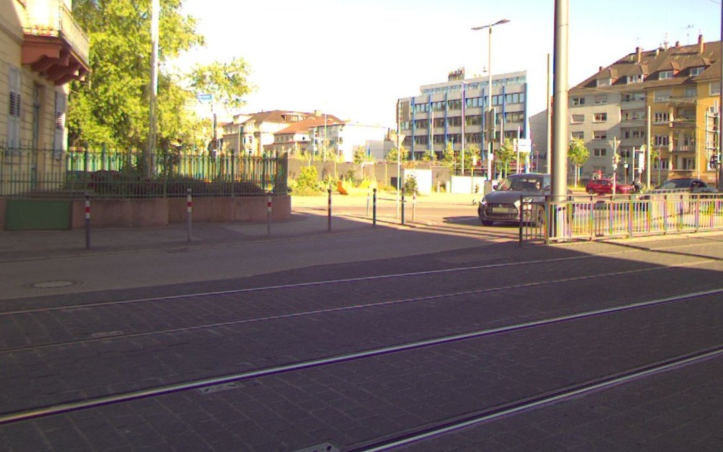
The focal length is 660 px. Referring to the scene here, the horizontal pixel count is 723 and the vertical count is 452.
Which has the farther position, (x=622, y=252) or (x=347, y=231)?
(x=347, y=231)

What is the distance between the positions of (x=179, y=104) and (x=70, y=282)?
52.2 meters

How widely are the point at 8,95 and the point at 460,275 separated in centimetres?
1273

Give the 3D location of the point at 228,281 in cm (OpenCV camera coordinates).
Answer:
(-160, 63, 807)

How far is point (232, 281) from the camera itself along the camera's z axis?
8.19 meters

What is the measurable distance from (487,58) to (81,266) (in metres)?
27.0

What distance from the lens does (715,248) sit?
12.4m

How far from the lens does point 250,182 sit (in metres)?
18.9

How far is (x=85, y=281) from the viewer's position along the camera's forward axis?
8285 mm

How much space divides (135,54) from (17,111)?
41.2m

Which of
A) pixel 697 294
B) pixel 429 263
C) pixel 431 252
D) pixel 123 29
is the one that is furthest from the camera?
pixel 123 29

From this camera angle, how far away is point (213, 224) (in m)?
15.7

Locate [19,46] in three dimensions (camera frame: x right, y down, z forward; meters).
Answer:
(-8.41, -4.24, 16.08)

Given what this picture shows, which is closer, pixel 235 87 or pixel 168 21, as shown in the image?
pixel 168 21

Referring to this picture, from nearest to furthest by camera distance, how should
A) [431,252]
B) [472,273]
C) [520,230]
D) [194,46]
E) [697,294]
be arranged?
1. [697,294]
2. [472,273]
3. [431,252]
4. [520,230]
5. [194,46]

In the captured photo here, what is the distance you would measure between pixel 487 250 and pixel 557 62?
4.67m

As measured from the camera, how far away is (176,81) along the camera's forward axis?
189 ft

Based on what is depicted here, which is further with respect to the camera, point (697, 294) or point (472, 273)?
point (472, 273)

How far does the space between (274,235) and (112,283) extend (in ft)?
21.8

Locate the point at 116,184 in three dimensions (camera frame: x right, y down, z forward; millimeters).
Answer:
(-5887, -970, 15904)

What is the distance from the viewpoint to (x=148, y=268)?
9524 mm

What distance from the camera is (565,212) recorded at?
44.1 ft

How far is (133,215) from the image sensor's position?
15.6m
